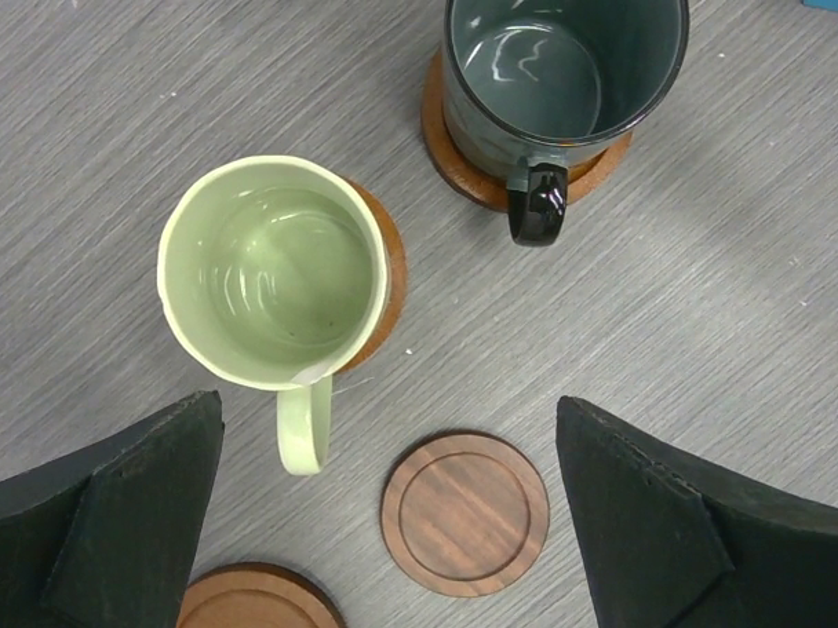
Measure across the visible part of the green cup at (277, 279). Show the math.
True size ≈ 8.7 cm
Endpoints: (226, 380), (331, 173)
Apparent size = √((331 − 226)² + (380 − 173)²) = 232 px
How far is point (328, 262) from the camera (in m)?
0.307
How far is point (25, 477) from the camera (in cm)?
9.2
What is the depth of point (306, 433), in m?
0.234
